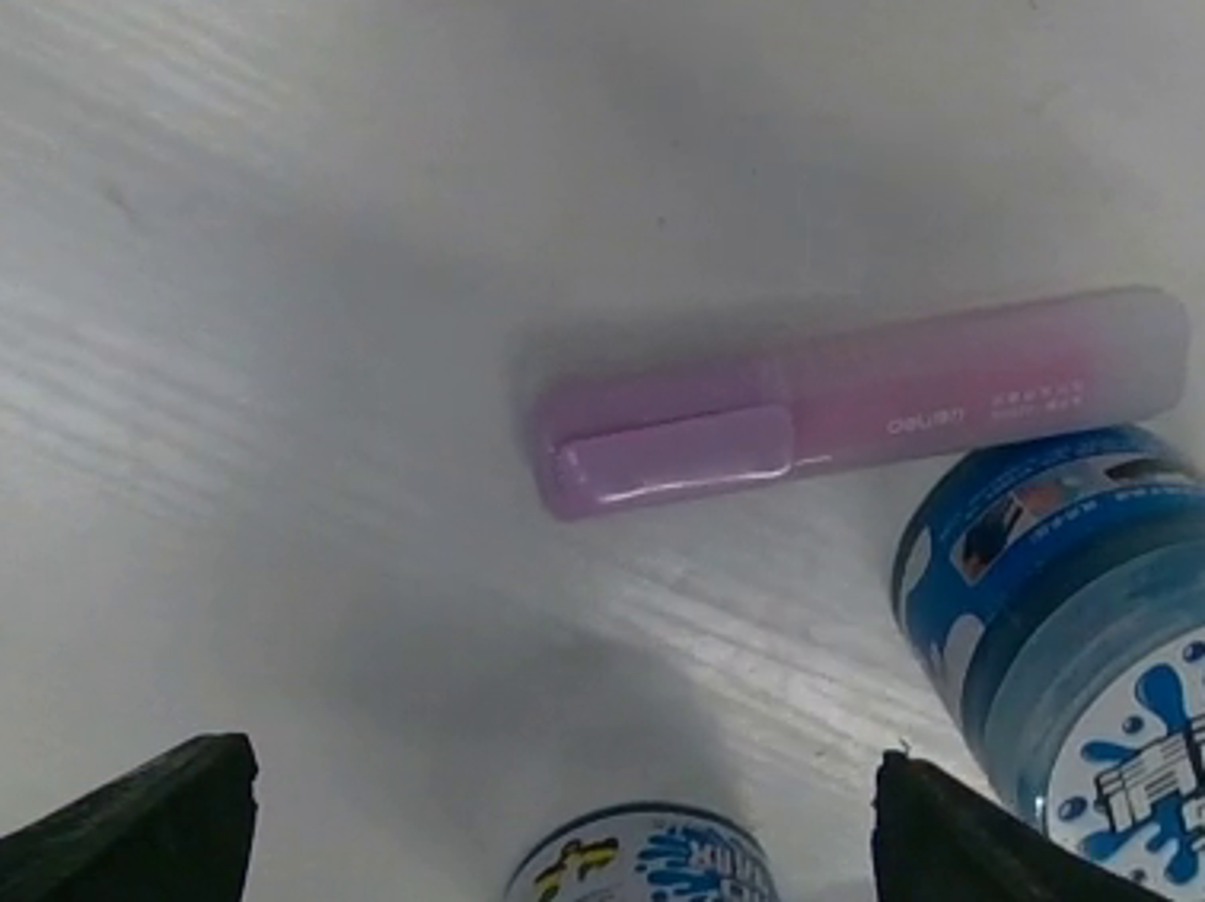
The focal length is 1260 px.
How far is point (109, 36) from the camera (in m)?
0.189
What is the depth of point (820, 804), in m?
0.283
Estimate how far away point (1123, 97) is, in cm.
21.0
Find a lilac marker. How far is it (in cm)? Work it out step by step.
Position in the image: (855, 406)
Endpoints: (527, 454), (1187, 339)
Size in the image = sqrt((1187 - 527)^2 + (454 - 339)^2) = 670 px
Real size: about 12.4 cm
Distance = focal length * real size / size in the image = 1260 * 12.4 / 670 = 23.3 cm
